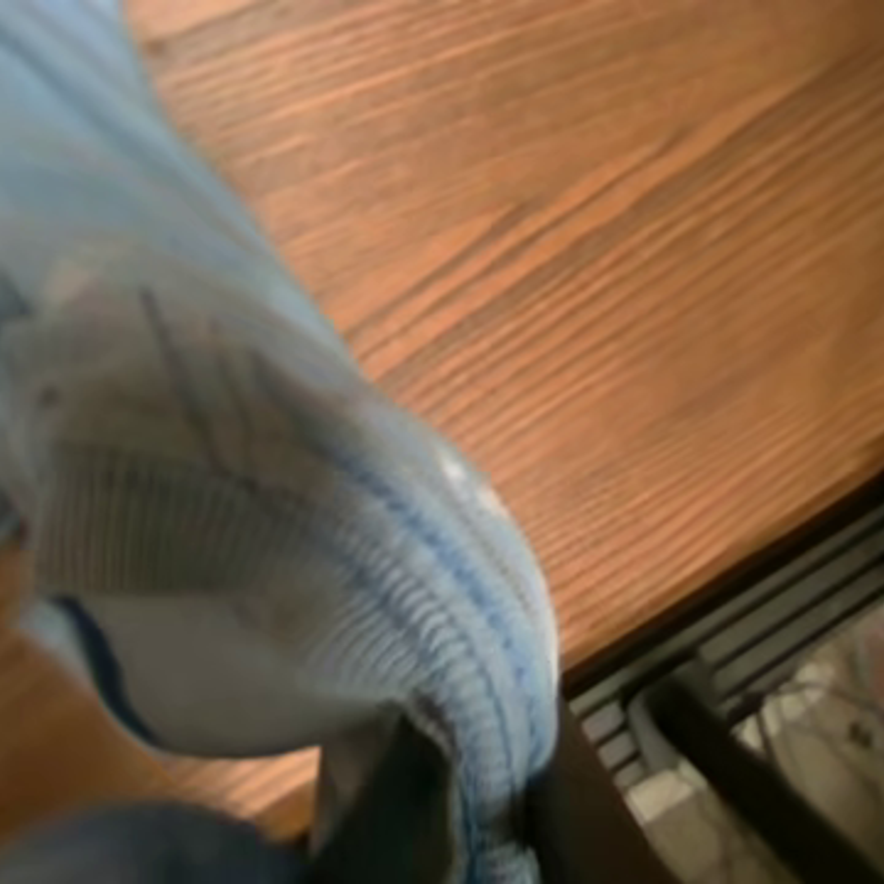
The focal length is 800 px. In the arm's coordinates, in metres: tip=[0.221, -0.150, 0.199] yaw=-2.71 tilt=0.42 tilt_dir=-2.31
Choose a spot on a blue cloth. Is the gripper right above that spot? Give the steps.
Blue cloth: pixel (25, 347)
Going straight down, the gripper lands at: (262, 379)
Offset right in the picture: about -0.068 m
Offset up in the picture: about 0.019 m
Picture right, in the arm's axes = (cos(yaw), sin(yaw)) = (cos(-2.71), sin(-2.71)) = (-0.908, -0.418)
Picture up, in the arm's axes = (-sin(yaw), cos(yaw)) = (0.418, -0.908)
Move = offset right * picture right + offset up * picture up = -0.068 * (-0.908, -0.418) + 0.019 * (0.418, -0.908) = (0.070, 0.011) m
Goal = tip + move = (0.221, -0.150) + (0.070, 0.011) = (0.291, -0.139) m
Length of the move = sqrt(0.070^2 + 0.011^2) = 0.071 m
Lined up (within 0.02 m)? 0.071 >= 0.02, so no
